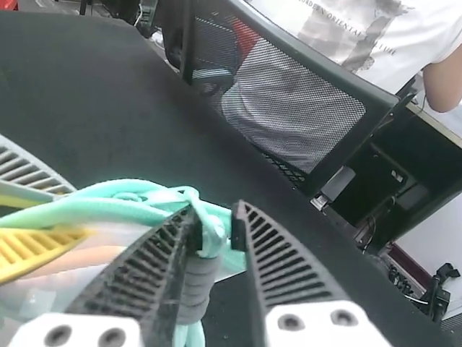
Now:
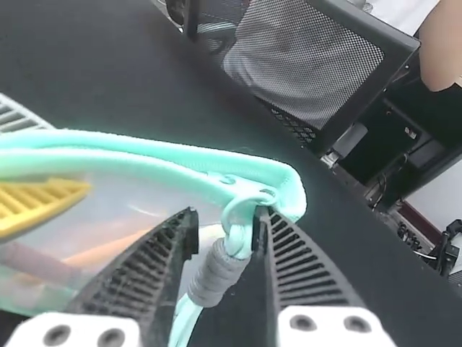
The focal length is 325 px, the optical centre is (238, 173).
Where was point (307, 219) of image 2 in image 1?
hidden
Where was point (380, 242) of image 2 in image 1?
[370, 287]
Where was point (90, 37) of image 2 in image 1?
[90, 78]
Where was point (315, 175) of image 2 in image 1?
[305, 217]
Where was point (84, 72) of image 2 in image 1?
[82, 111]
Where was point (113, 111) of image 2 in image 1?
[108, 150]
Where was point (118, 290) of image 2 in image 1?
on the gripper
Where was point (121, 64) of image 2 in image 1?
[118, 105]
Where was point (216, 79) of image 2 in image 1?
[210, 121]
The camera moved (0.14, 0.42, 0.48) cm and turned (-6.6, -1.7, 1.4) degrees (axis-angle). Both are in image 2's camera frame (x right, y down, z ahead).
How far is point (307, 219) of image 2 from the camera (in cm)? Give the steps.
Match in image 1: hidden, so can't triangulate
Depth by eye ~ 41.3 cm
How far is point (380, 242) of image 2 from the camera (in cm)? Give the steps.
Match in image 1: (370, 287)
Lens distortion: small
With the camera's turn undone = (370, 287) rotated by (6.6, 1.7, -1.4) degrees = (379, 244)
Shift in y = 244 - 242 = 2 px, too small to triangulate
Depth by eye ~ 44.1 cm
